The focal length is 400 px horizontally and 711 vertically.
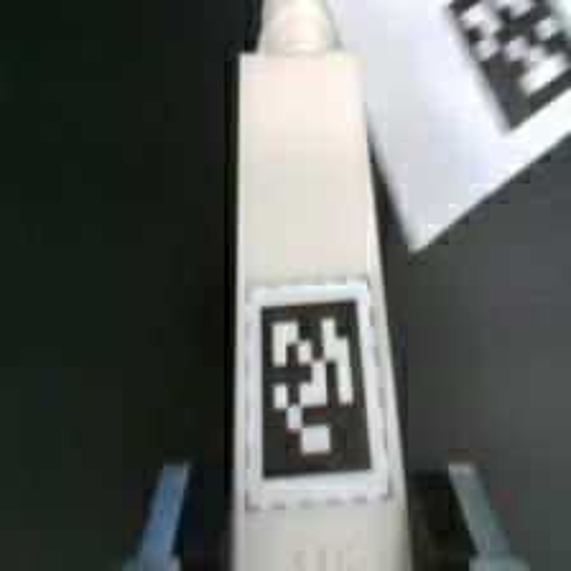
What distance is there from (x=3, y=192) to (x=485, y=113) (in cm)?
20.9

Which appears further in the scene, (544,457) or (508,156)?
(508,156)

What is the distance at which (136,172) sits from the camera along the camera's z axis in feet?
0.570

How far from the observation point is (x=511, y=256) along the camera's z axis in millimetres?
158

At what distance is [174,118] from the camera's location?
18.1 centimetres

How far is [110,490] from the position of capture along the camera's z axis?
13.8cm

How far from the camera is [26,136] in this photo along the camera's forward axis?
0.593 feet

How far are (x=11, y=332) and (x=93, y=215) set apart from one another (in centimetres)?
3.9

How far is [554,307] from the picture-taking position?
0.152 meters

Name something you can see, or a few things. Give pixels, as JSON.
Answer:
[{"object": "white square leg", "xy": [307, 230]}]

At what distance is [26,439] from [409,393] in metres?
0.137

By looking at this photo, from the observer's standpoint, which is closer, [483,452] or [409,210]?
[483,452]

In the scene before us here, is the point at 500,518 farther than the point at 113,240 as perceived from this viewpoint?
No

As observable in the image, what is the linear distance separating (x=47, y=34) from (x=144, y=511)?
5.75 inches

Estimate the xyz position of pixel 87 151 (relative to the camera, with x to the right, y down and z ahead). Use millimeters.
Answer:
(-89, -32, 178)

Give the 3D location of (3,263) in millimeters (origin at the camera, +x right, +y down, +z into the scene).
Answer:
(-116, -4, 163)

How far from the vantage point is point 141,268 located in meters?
0.161

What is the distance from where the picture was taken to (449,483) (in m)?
0.082
